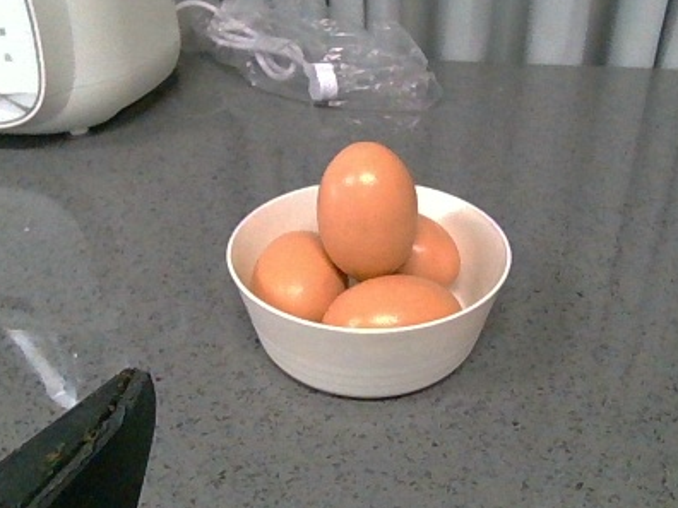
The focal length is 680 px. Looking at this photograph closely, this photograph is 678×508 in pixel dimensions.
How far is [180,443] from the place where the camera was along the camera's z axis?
0.848 feet

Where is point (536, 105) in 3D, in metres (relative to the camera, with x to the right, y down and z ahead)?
(0.170, -0.128, 0.577)

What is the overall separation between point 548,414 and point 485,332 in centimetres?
5.5

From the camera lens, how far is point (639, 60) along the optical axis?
2.213 feet

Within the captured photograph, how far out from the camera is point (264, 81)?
1.968 feet

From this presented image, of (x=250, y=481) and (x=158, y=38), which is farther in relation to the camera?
(x=158, y=38)

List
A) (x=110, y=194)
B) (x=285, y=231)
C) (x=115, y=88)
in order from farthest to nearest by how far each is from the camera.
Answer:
(x=115, y=88) → (x=110, y=194) → (x=285, y=231)

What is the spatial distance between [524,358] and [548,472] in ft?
0.20

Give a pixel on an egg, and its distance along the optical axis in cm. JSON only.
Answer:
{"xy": [367, 207], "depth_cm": 26.8}

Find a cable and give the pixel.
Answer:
(324, 84)

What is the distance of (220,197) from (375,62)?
206 millimetres

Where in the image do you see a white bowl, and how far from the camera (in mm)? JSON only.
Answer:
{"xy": [367, 354], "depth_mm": 249}

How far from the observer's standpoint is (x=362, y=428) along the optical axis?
0.867 ft

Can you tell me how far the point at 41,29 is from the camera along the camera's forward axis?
437mm

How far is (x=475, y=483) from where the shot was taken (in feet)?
0.79

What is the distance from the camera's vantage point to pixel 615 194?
0.43 m

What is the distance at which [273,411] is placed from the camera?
0.893ft

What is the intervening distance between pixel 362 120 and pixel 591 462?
359 millimetres

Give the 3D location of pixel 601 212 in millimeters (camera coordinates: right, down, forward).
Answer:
(161, -25, 411)
